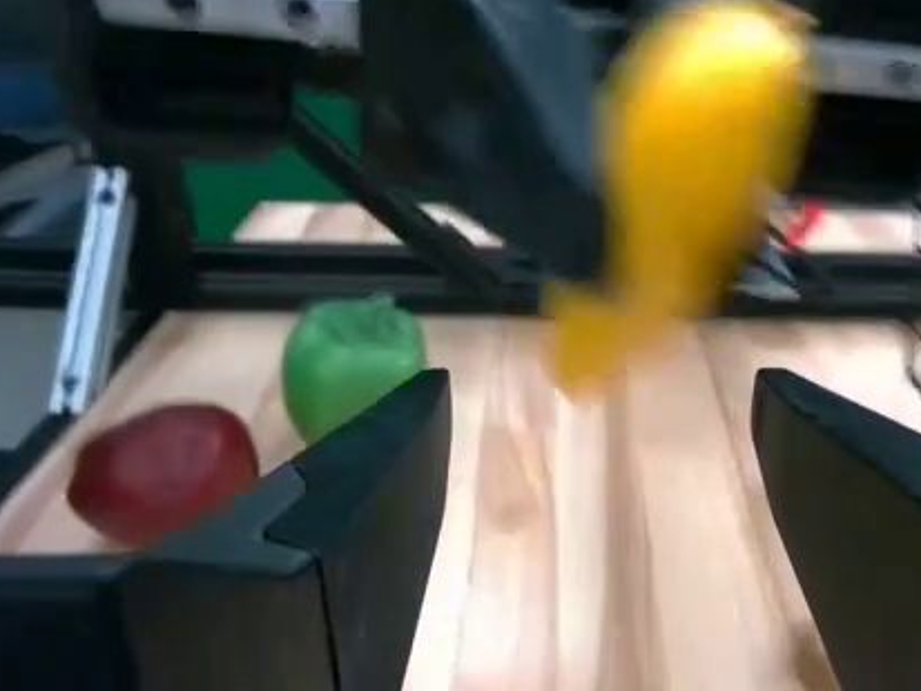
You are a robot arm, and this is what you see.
**How far above or below the gripper's pointing line is the red tomato-like toy located at (166, 466) in the wrist camera image in millimeters? Use a full sentence.**
In the end effector frame, the vertical misalignment between the approach axis and the red tomato-like toy located at (166, 466) is 127 mm down.

**The red tomato-like toy located at (166, 466) — left of the gripper or not? Answer yes or no.**
yes

**What's the approach distance from the fingertips to the red tomato-like toy located at (166, 466) in millimeters? Use a full sentence.**
The forward distance from the fingertips along the tool axis to the red tomato-like toy located at (166, 466) is 168 mm.

